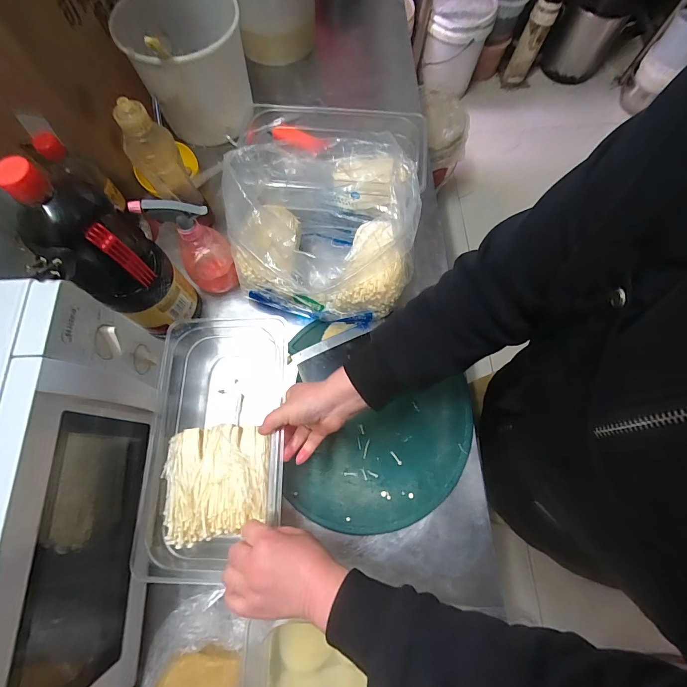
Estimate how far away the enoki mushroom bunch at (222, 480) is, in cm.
43.6
